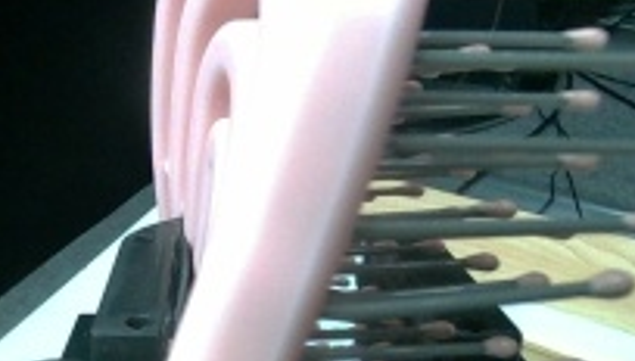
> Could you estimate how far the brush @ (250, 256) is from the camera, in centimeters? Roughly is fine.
Approximately 5 cm.
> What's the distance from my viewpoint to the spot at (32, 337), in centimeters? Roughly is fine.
Approximately 50 cm.
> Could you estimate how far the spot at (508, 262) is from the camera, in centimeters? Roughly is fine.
Approximately 49 cm.
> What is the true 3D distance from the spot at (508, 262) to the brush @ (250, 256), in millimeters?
Approximately 464 mm.
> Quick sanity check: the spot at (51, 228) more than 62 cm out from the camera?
Yes.
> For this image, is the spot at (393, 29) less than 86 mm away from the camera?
Yes.
